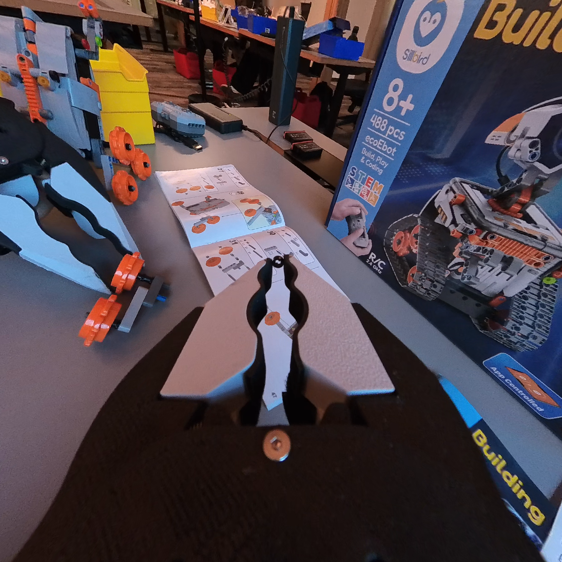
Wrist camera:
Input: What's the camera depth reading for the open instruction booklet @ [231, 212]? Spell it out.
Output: twenty-nine centimetres
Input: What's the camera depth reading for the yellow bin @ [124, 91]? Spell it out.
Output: thirty-five centimetres
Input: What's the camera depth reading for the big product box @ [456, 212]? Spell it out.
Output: nineteen centimetres
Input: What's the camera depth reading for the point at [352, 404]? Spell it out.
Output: six centimetres
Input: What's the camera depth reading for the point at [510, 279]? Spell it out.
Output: seventeen centimetres
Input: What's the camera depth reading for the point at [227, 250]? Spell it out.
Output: twenty-six centimetres
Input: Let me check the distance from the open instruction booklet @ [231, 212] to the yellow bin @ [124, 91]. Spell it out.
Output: twenty-seven centimetres
